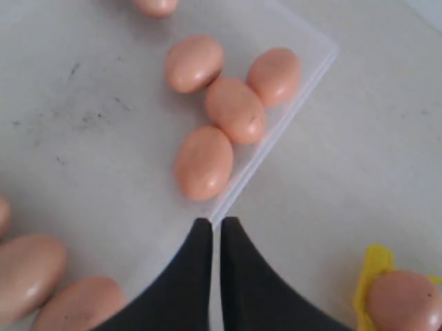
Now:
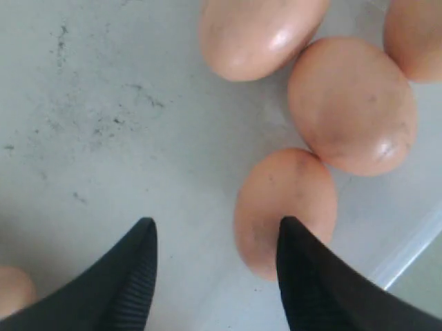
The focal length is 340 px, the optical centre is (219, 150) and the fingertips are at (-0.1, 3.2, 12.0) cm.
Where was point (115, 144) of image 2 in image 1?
[95, 129]
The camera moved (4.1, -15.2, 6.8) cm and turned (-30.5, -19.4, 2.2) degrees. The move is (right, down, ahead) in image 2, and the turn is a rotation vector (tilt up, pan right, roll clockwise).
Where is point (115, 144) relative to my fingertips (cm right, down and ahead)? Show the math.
Match in image 1: (95, 129)
Lens distortion: small
With the camera's turn undone = (95, 129) rotated by (30.5, 19.4, -2.2) degrees = (202, -68)
Parallax in y = -68 - 144 = -212 px
Pixels from centre = -68 - 150 = -218 px
Depth = (focal length * move down - pixels from centre * move ahead) / parallax = (340 * (-15.2) - (-218) * 6.8) / (-212) = (-5168 - (-1482.4)) / (-212) = -3685.6 / (-212) = 17.4 cm
Right of the camera = (x - centre x) * depth / focal length = (115 - 219) * 17.4 / 340 = -5.3 cm
Down from the camera = (y - centre y) * depth / focal length = (144 - 150) * 17.4 / 340 = -0.3 cm
Offset = (right, down, depth) - fingertips = (-5.3, -0.3, 17.4) - (-0.1, 3.2, 12.0) = (-5.2, -3.5, 5.4) cm
If I closed now, would that point be between the fingertips? no
